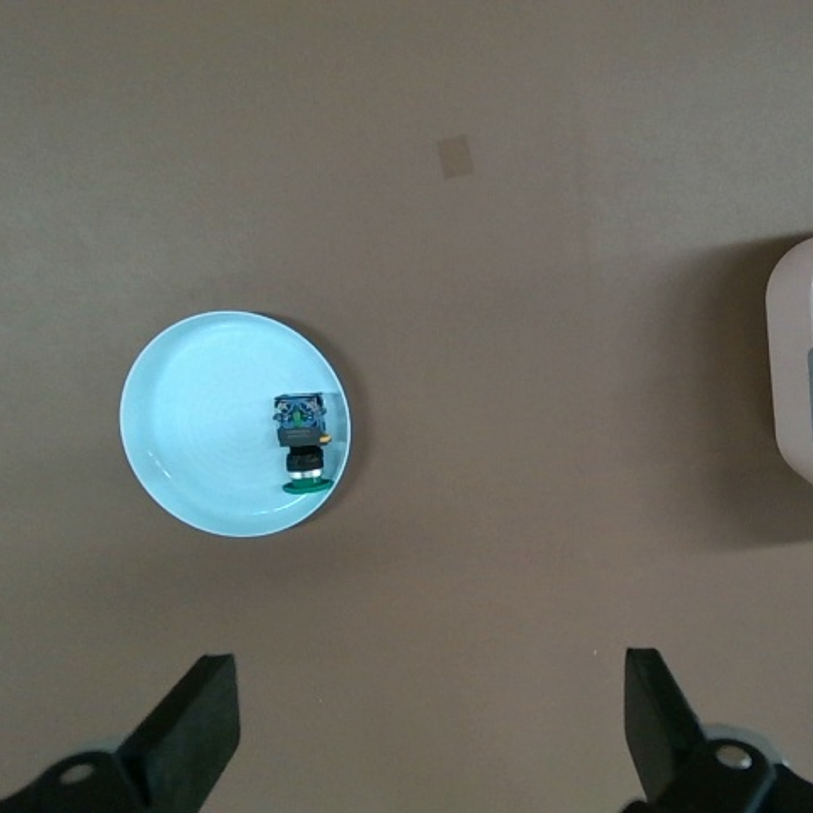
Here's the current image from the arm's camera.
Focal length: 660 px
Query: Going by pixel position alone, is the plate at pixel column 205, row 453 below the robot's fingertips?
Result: No.
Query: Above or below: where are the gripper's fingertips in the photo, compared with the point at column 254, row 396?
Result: The gripper's fingertips appear below the point at column 254, row 396 in the photo.
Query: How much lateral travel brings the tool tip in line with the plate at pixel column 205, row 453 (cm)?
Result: Maybe 21.5 centimeters left.
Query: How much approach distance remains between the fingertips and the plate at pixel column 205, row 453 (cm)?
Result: It's 37.9 centimeters.
